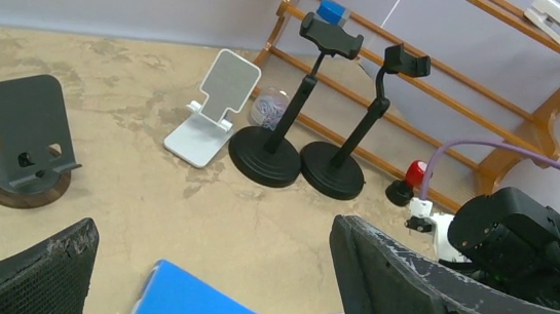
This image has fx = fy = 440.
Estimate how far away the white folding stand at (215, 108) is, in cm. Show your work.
True size ≈ 15.6 cm
Endpoints: (184, 159), (246, 60)
Size in pixels = sqrt((246 - 184)^2 + (159 - 60)^2) = 117 px
Distance from the camera = focal length * true size / size in pixels = 440 * 15.6 / 117 = 58.7 cm
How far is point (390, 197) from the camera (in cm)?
71.3
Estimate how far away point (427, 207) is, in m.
0.489
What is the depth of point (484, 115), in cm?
80.9
